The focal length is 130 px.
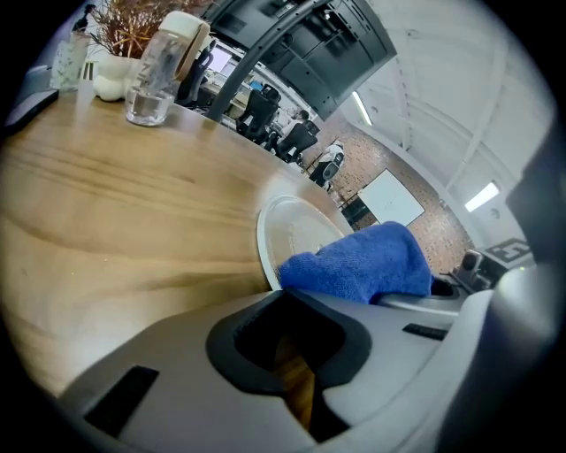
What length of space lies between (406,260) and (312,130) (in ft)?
7.877

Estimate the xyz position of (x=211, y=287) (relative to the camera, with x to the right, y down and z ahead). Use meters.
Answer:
(-0.053, 0.045, 0.084)

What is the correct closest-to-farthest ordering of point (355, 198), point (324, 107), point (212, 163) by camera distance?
point (212, 163) < point (324, 107) < point (355, 198)

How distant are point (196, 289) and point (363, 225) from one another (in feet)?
11.903

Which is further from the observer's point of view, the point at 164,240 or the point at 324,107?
the point at 324,107

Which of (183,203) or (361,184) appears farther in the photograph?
(361,184)

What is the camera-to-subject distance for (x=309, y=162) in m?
4.176

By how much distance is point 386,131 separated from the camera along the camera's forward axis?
277.9 centimetres

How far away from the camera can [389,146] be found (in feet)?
9.457

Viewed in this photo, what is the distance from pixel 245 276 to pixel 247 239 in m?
0.040

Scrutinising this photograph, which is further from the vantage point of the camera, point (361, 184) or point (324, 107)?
point (361, 184)

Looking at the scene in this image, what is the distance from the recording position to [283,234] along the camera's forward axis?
16.8 cm

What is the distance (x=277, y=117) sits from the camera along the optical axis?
2.219m

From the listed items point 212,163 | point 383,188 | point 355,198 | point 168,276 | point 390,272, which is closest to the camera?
point 168,276

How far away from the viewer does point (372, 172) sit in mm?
3211

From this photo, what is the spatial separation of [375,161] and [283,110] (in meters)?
2.806

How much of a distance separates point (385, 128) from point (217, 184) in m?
4.656

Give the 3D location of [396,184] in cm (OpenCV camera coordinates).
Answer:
(233.1, -84.6, 226.7)

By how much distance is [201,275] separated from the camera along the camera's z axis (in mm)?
84

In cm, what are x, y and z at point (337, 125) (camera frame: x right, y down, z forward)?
(170.8, -327.5, 363.6)

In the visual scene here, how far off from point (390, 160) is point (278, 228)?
14.257ft

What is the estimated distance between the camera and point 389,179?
92.81 inches

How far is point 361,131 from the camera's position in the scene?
3.363 meters
